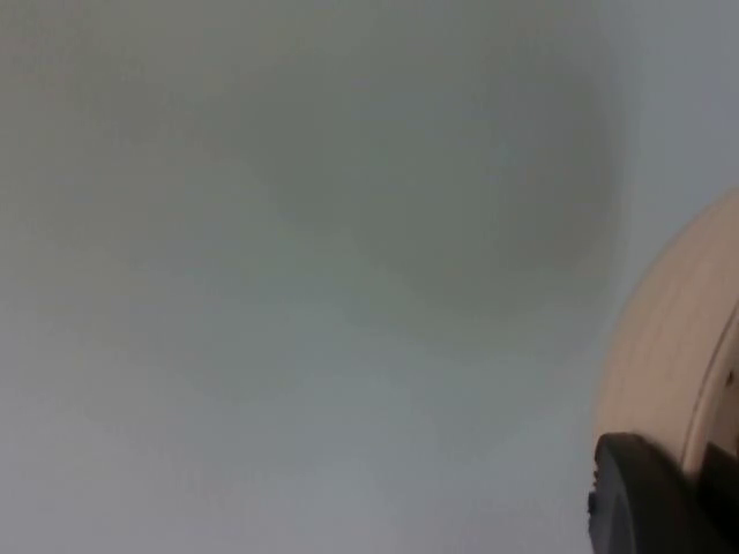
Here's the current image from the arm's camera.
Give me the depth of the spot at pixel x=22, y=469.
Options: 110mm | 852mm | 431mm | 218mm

218mm

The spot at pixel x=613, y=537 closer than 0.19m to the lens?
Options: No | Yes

Yes

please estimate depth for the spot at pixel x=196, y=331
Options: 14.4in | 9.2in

9.2in

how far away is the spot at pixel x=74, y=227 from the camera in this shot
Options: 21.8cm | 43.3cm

21.8cm

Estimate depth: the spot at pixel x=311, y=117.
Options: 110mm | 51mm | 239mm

239mm

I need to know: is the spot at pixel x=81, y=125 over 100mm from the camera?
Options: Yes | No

Yes

